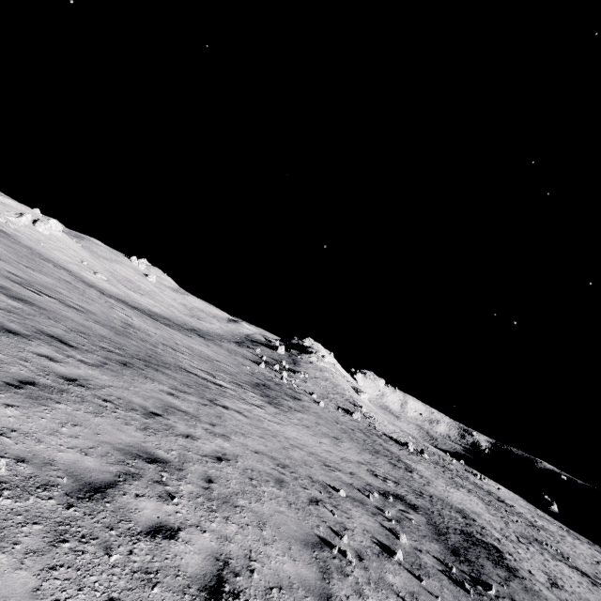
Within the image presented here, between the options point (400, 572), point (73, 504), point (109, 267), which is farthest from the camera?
point (109, 267)

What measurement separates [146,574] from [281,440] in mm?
11065

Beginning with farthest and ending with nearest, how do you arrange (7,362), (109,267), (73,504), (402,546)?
(109,267), (402,546), (7,362), (73,504)

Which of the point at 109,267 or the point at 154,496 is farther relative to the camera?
the point at 109,267

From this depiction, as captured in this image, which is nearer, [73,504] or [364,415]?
[73,504]

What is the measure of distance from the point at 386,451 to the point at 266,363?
41652mm

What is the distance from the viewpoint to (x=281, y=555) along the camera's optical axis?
546 centimetres

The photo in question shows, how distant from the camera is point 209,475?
268 inches

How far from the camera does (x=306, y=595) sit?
481cm

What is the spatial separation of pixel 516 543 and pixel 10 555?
30928 mm

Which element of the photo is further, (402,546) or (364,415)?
(364,415)

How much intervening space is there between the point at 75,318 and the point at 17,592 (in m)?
13.0

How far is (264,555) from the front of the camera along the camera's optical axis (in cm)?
517

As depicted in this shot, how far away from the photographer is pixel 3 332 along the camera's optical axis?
24.1 ft

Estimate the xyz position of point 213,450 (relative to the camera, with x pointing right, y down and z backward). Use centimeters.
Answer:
(-241, 416, -835)

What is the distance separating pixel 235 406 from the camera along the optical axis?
15.5 metres

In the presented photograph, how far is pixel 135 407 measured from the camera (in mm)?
8023

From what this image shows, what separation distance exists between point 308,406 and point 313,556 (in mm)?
32524

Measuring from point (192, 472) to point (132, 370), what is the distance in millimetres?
6077

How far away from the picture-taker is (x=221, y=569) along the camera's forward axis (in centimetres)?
428

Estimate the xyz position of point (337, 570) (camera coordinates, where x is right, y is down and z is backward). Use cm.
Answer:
(75, 547, -609)

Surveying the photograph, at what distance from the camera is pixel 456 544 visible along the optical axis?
13.4 meters

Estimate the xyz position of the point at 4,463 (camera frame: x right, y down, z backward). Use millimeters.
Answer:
(-3657, 2011, -3709)
